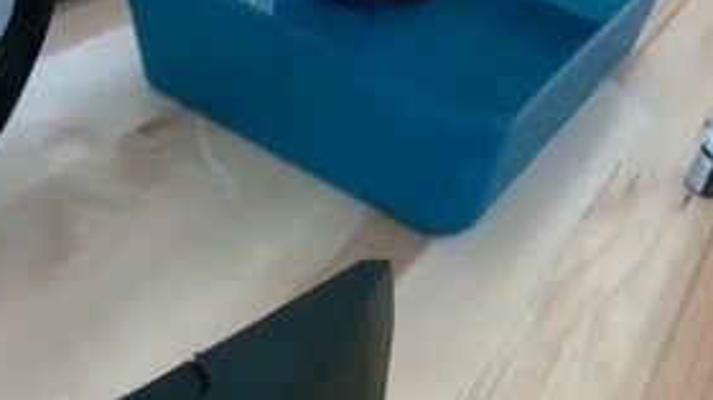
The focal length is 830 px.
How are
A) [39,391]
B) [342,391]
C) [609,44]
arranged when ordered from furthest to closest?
1. [609,44]
2. [39,391]
3. [342,391]

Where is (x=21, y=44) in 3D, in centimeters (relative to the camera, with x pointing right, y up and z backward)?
(-10.4, 5.0, -28.6)

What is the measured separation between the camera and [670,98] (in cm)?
44.4

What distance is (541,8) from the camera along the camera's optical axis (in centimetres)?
50.0

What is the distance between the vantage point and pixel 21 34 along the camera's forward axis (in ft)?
0.931

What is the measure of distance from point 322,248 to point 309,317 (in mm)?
236

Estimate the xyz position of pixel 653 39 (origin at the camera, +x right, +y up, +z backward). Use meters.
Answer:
(0.188, 0.102, -0.497)

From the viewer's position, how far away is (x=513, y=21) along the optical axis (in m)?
0.483

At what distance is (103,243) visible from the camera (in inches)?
12.48

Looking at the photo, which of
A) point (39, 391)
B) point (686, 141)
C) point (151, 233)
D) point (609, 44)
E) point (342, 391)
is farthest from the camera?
point (686, 141)

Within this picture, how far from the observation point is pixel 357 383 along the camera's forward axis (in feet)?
0.306

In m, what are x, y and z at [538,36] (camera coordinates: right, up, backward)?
(0.107, 0.096, -0.474)

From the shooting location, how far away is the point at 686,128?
1.390 feet

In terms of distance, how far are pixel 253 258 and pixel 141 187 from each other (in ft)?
0.185

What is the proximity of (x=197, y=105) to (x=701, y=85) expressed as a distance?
28.4cm

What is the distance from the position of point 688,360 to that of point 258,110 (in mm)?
199

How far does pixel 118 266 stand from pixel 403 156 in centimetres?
10.7

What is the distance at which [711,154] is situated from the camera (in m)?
0.367

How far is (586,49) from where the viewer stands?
1.110ft

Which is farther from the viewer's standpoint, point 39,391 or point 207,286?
point 207,286

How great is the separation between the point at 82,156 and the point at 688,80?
327mm

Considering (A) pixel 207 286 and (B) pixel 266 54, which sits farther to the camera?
(B) pixel 266 54

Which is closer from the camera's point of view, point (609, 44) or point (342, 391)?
point (342, 391)
